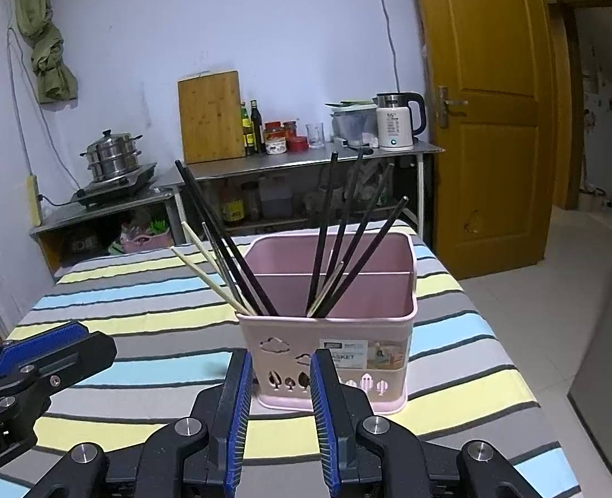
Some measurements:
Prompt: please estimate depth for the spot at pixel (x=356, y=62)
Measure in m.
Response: 1.571 m

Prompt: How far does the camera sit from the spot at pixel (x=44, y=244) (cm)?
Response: 127.6 cm

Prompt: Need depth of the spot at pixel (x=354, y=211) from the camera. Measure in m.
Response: 1.663 m

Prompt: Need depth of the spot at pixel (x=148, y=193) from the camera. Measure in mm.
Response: 1295 mm

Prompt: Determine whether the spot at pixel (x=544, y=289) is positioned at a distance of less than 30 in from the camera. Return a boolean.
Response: false

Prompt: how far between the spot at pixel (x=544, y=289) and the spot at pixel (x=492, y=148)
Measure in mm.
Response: 822 mm

